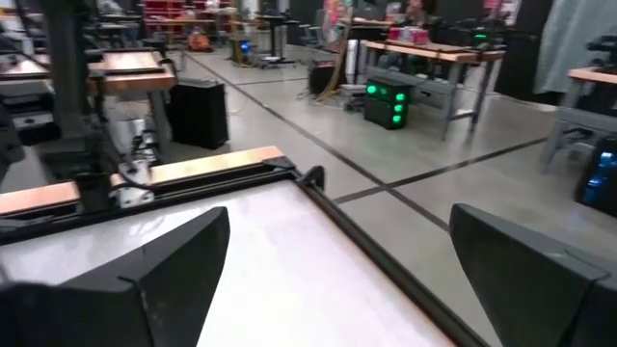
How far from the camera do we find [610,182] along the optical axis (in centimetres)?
198.7

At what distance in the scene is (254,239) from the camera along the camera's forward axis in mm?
516

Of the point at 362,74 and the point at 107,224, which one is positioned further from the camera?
the point at 362,74

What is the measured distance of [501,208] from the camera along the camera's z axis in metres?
2.110

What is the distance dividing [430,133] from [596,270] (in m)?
3.516

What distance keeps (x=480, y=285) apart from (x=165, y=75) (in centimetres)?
191.7

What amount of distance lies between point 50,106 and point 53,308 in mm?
301

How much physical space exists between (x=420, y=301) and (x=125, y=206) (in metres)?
0.512

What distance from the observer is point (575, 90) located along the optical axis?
87.92 inches

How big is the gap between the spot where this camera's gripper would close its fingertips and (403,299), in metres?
0.360

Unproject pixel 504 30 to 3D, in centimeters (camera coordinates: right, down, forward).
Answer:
(206.4, -149.1, 323.2)

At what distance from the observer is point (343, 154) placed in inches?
110.19

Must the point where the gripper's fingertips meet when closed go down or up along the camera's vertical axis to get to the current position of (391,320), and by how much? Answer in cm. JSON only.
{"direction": "down", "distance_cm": 16.5}

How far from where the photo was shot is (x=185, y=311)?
0.076 meters

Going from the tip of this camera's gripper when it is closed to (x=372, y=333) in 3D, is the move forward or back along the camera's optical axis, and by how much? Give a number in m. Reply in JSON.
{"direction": "forward", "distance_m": 0.260}

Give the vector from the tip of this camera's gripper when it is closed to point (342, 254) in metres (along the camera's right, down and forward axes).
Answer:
(0.044, 0.110, 0.378)

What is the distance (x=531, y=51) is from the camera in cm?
361.5

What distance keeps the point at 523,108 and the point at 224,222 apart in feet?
16.464

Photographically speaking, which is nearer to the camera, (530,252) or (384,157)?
(530,252)

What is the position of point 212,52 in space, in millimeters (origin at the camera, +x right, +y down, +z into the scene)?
(-1714, -2160, 5584)

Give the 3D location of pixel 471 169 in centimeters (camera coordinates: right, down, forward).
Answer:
(139.1, -2.9, 262.9)

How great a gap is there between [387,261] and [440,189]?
2055 millimetres

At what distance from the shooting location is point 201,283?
85 mm

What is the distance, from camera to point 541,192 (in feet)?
7.572

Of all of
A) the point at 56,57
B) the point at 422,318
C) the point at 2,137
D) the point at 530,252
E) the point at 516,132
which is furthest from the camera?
the point at 516,132

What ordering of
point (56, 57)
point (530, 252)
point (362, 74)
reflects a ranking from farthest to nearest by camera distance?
1. point (362, 74)
2. point (56, 57)
3. point (530, 252)

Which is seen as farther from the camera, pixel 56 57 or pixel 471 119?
pixel 471 119
